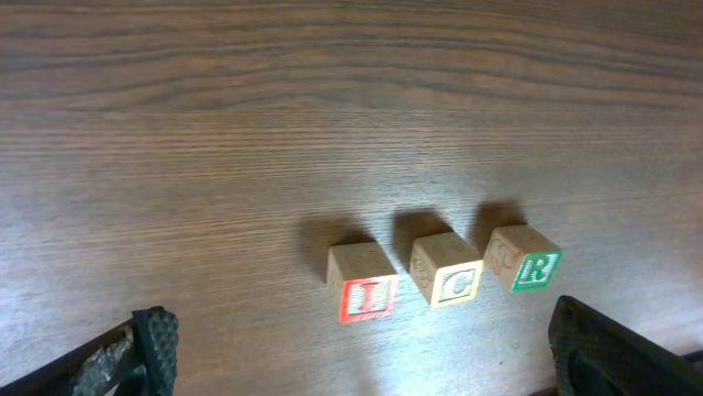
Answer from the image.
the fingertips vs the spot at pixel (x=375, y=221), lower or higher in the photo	lower
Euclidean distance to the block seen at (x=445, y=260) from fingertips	118mm
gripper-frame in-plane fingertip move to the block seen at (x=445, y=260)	53mm right, 47mm down
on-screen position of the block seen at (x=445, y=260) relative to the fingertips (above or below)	above
